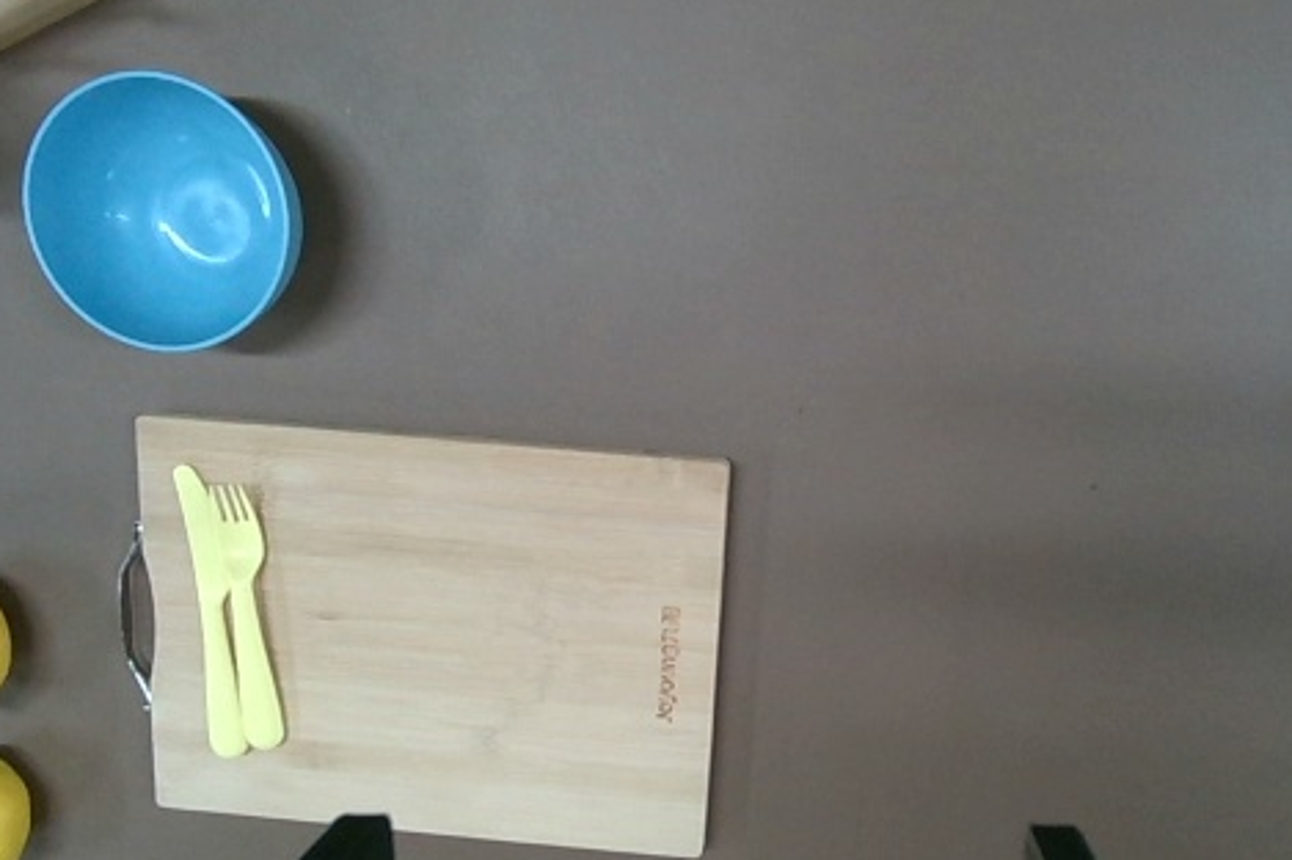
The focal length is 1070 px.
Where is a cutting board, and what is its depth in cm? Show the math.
Position in the image: (439, 635)
Edge pixels: (156, 616), (717, 660)
Size in the image = √((717 − 156)² + (660 − 616)²) = 563 px
Real size ≈ 32.5 cm
Distance = focal length × real size ÷ size in the image = 1070 × 32.5 ÷ 563 = 61.8 cm
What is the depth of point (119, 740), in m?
0.638
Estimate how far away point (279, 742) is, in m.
0.623
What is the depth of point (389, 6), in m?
0.550
